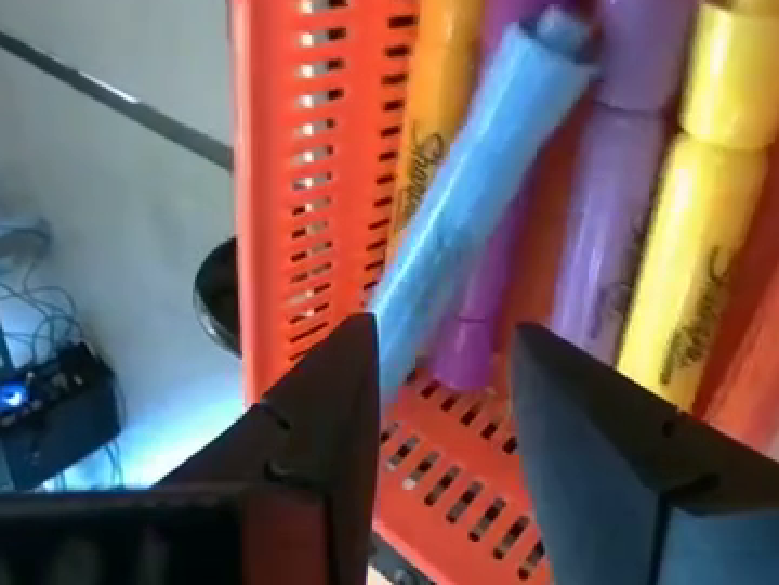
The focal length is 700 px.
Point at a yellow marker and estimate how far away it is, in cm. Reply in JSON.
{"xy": [758, 33], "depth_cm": 11.1}
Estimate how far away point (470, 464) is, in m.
0.185
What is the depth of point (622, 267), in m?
0.151
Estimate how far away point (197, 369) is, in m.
2.316
